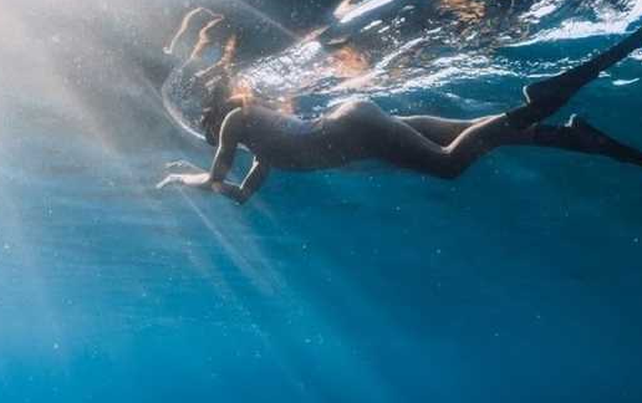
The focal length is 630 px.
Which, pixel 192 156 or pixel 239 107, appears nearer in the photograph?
pixel 239 107

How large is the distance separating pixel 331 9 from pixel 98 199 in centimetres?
1667

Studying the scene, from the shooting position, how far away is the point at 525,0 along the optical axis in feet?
32.2

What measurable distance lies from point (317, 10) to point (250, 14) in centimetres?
110

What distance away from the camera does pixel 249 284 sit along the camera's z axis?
38655 mm

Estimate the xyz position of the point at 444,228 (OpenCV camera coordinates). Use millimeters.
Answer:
(5083, 1086, 25375)

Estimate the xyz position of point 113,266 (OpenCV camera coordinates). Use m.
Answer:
(-11.13, 3.48, 35.50)

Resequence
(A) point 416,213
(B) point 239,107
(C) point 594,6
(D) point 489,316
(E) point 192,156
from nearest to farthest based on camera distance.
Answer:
(B) point 239,107
(C) point 594,6
(E) point 192,156
(A) point 416,213
(D) point 489,316

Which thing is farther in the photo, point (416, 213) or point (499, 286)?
point (499, 286)

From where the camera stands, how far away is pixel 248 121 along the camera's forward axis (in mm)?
6781

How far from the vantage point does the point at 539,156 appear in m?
17.9

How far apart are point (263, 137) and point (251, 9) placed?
404cm

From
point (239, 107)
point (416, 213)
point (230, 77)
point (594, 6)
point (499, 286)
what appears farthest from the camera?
point (499, 286)

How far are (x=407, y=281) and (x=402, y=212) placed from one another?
12878mm

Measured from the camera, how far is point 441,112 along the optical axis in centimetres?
1466

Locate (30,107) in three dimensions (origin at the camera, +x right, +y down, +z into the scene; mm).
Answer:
(-6892, -2272, 15599)

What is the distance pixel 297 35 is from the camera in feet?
36.0

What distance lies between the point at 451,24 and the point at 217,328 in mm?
53067

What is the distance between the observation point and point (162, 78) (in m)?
13.1

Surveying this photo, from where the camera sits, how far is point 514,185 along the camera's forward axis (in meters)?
20.3

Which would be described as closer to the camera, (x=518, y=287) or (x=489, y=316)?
(x=518, y=287)

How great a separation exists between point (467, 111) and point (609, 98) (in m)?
3.25

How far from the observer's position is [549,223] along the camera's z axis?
24.3 metres
